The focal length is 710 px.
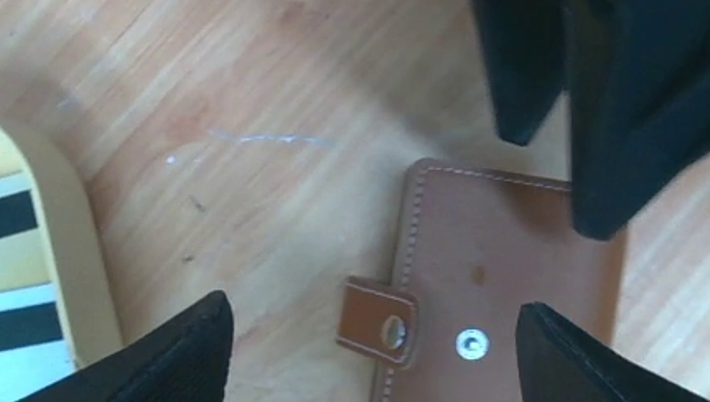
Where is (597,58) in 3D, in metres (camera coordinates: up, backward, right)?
(0.028, -0.140, 0.048)

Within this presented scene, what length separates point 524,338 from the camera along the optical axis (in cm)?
13.9

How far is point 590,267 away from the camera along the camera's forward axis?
8.38 inches

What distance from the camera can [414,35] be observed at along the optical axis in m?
0.24

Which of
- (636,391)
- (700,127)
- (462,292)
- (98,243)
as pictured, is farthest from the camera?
(98,243)

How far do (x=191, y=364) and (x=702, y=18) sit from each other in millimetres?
120

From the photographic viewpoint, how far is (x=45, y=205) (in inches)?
7.75

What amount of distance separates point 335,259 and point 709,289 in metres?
0.13

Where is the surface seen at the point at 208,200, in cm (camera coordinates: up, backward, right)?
(0.0, -24.0, -4.9)

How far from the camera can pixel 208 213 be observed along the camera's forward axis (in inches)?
9.43

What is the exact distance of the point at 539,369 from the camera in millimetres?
127

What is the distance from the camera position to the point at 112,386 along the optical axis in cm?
9.5

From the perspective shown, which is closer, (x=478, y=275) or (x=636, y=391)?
(x=636, y=391)

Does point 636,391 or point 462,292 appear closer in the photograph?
point 636,391

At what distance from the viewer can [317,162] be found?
0.24 metres

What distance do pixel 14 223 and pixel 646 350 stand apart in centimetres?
21.3

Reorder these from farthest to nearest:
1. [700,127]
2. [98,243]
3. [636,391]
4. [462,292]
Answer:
[98,243] → [462,292] → [700,127] → [636,391]

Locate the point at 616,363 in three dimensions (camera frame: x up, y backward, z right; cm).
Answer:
(-2.4, -10.4, 3.9)

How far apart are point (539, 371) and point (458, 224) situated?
8.6cm

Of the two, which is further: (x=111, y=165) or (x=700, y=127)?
(x=111, y=165)

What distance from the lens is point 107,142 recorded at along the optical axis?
241 mm

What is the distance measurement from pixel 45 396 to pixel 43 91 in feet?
0.57

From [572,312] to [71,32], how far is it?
0.19 metres
